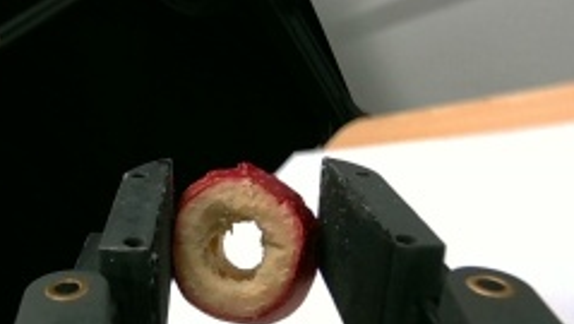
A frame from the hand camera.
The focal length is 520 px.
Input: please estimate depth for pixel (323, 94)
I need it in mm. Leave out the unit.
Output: 1467
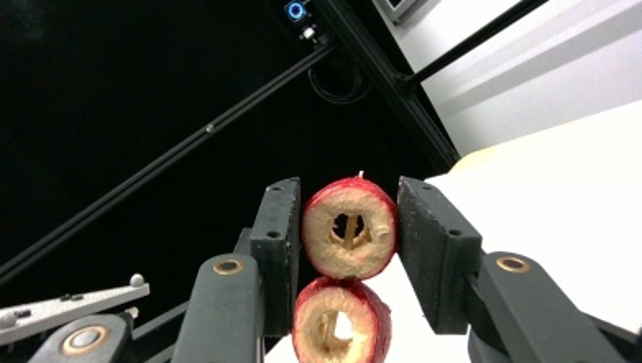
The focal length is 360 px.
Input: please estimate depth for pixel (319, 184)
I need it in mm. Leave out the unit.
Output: 1327
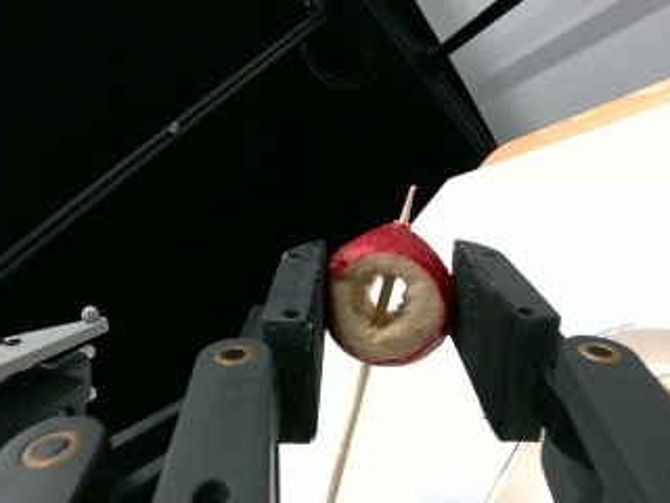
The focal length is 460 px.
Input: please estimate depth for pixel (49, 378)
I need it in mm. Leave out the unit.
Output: 160
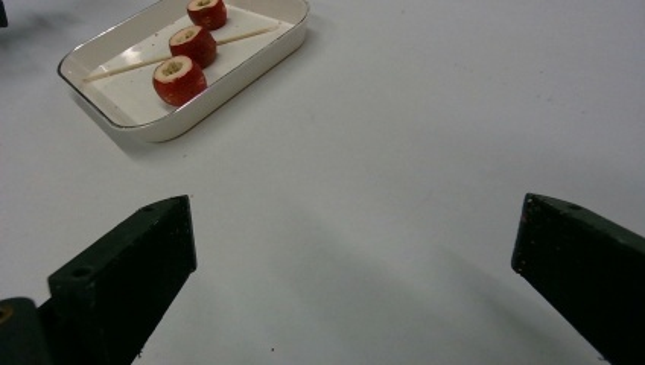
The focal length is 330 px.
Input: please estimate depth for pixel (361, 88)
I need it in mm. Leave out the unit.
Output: 189
